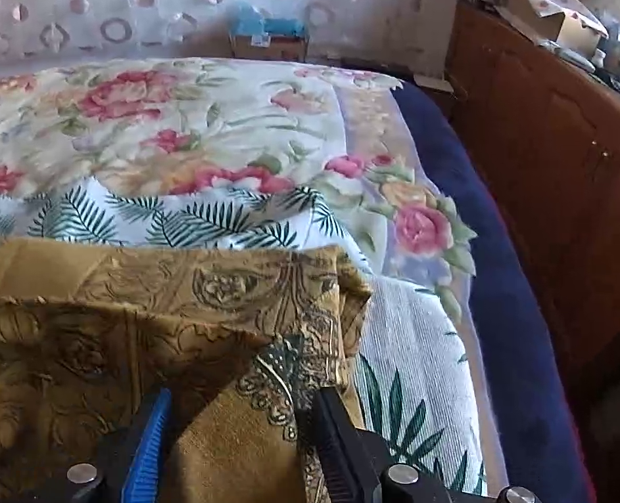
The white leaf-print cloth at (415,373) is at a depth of 0.217 m.
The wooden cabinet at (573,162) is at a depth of 1.036 m.
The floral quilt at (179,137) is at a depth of 0.820 m.
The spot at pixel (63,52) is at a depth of 1.550 m.
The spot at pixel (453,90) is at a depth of 1.754 m.
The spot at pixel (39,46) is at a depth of 1.492 m.
